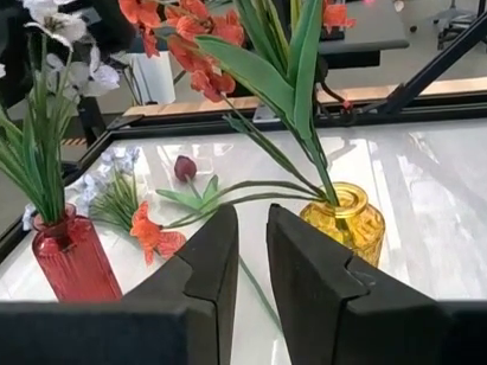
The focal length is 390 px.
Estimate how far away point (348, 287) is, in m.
0.062
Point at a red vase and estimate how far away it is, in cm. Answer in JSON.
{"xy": [68, 250], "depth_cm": 30.2}
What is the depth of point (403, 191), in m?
0.470
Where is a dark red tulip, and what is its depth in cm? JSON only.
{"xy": [186, 170], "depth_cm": 56.2}
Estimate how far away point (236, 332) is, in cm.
33.7
